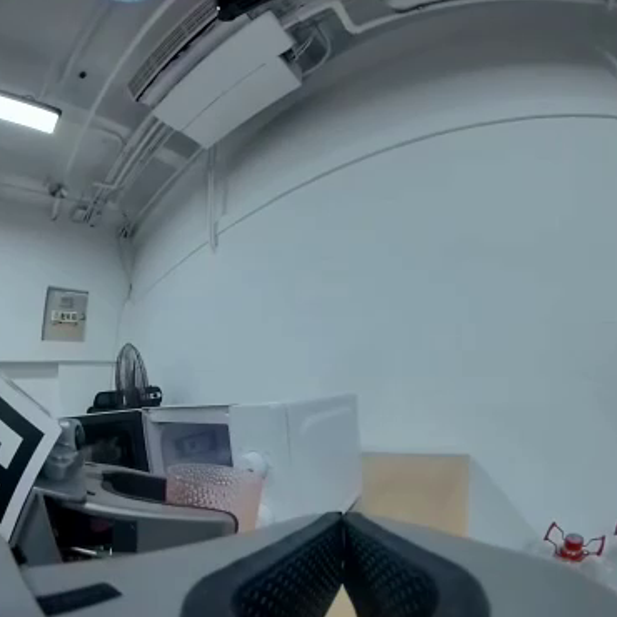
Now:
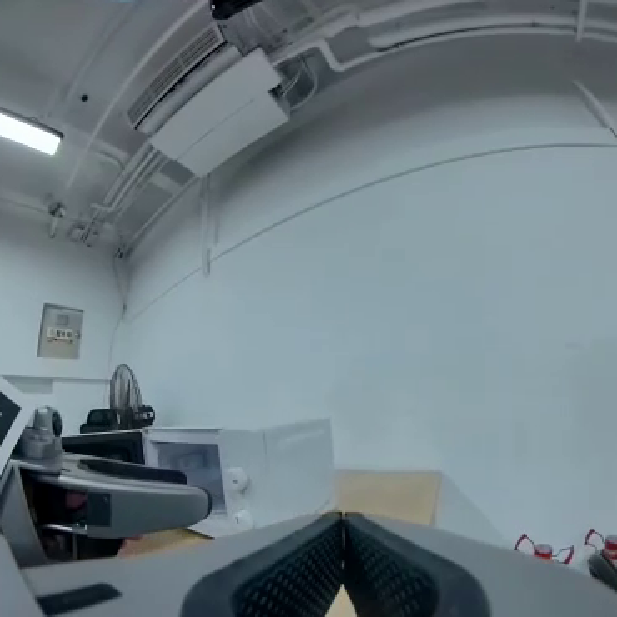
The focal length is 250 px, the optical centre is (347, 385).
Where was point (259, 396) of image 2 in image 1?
[271, 373]
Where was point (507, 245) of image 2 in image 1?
[542, 214]
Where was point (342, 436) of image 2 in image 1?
[361, 415]
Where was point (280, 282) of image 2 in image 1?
[294, 252]
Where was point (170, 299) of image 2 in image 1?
[177, 275]
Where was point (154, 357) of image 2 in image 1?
[161, 336]
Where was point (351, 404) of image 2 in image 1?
[371, 381]
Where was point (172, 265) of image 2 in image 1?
[178, 241]
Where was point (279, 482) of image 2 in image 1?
[302, 469]
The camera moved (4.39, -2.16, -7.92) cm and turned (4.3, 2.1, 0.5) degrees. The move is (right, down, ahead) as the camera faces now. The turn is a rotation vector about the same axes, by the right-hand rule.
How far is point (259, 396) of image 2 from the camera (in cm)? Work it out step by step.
Same point in image 1: (271, 373)
Lens distortion: small
With the camera's turn undone = (271, 373) rotated by (-4.3, -2.1, -0.5) degrees = (261, 392)
Parallax in y = 392 - 396 = -4 px, too small to triangulate
Depth ≈ 129.2 cm
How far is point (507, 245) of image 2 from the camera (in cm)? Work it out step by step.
Same point in image 1: (542, 214)
Lens distortion: too large to triangulate
Depth ≈ 82.3 cm
